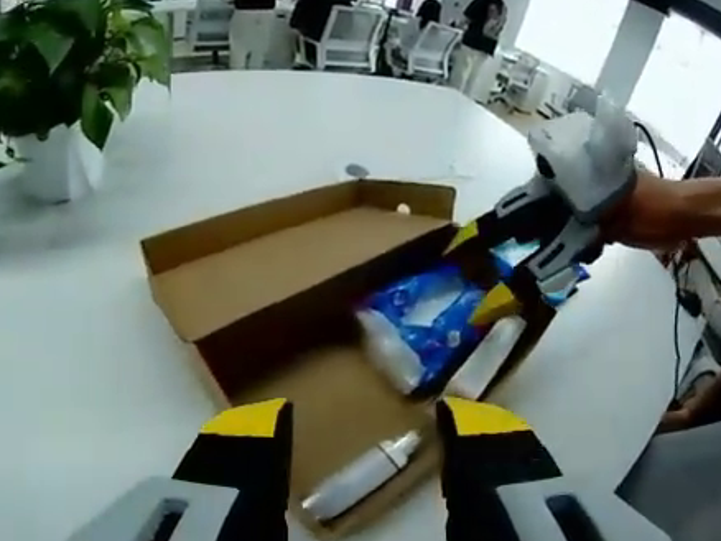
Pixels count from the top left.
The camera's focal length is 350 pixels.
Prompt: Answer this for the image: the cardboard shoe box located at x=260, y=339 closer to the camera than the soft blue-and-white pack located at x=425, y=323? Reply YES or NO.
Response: YES

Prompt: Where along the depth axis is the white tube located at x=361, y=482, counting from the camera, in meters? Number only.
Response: 0.225

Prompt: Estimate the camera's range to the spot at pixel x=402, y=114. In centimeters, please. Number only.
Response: 81.9

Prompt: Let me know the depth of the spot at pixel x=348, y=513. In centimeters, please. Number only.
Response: 22.2

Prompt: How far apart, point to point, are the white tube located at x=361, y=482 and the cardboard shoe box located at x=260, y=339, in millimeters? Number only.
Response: 136

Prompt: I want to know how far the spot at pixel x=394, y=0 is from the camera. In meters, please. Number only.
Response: 3.005

